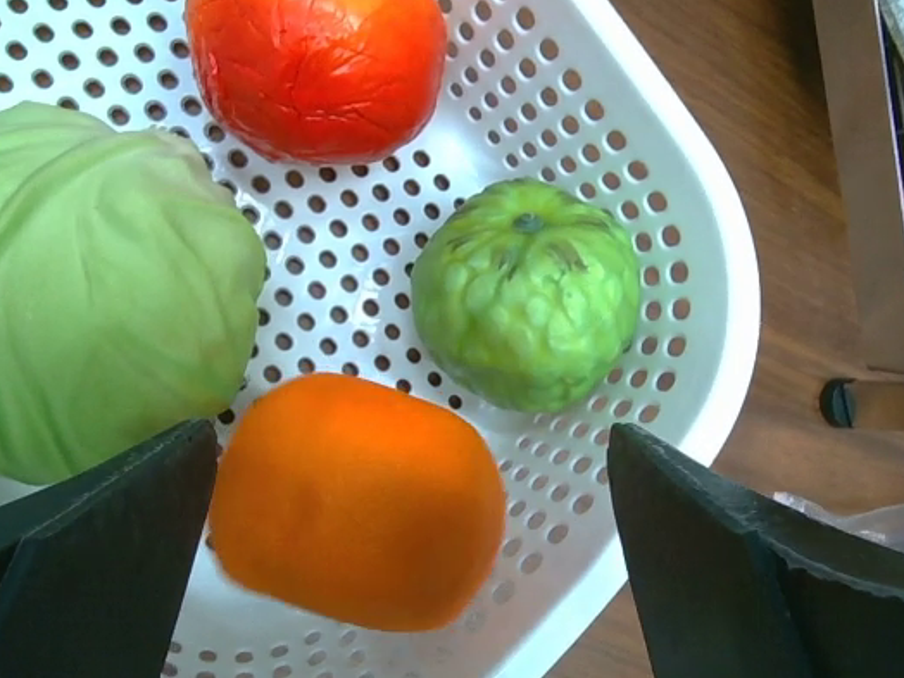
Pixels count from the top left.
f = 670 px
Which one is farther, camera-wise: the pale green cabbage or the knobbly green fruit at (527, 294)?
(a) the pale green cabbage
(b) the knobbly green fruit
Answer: b
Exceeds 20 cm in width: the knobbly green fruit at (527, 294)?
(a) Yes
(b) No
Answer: b
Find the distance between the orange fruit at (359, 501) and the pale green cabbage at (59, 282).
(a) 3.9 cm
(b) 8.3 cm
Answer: b
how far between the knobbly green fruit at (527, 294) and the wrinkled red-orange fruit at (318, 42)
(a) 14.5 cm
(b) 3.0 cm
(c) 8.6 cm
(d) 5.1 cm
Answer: c
